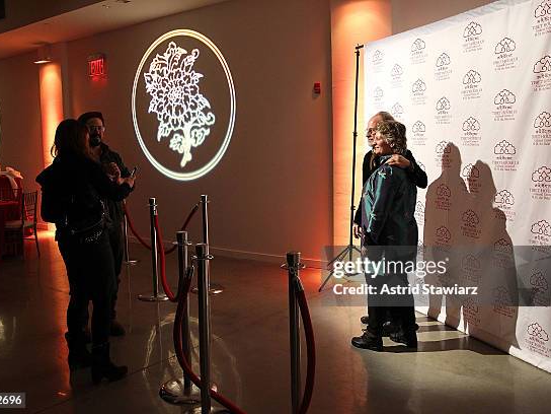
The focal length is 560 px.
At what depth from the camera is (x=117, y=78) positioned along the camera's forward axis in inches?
314

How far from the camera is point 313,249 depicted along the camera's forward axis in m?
6.06

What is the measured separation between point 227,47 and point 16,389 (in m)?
4.55

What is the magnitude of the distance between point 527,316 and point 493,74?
1510 millimetres

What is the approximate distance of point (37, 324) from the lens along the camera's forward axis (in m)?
4.43

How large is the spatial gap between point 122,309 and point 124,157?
376 cm

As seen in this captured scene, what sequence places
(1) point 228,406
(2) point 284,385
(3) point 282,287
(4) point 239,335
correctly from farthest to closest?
(3) point 282,287
(4) point 239,335
(2) point 284,385
(1) point 228,406

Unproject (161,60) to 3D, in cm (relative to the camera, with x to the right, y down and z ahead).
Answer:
(-150, -193, 732)

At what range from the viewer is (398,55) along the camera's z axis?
448 cm

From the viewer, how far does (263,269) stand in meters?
6.16

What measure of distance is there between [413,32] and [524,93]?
124 cm

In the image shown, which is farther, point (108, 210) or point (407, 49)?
point (407, 49)

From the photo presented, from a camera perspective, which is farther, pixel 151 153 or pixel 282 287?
pixel 151 153

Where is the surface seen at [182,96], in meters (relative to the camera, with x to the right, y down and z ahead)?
(-1.18, -1.40, 7.07)

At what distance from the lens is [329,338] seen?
3.99 metres

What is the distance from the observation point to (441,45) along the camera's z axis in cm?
401

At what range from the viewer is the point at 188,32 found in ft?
22.8

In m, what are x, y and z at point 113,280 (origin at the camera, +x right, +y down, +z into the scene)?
(-0.94, 0.43, 3.24)

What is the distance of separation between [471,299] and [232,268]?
118 inches

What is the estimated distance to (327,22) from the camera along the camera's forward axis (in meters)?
5.67

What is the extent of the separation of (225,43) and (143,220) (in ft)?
9.37

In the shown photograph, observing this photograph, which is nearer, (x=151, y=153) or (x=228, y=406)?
(x=228, y=406)

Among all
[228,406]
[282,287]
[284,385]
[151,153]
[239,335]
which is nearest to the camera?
[228,406]
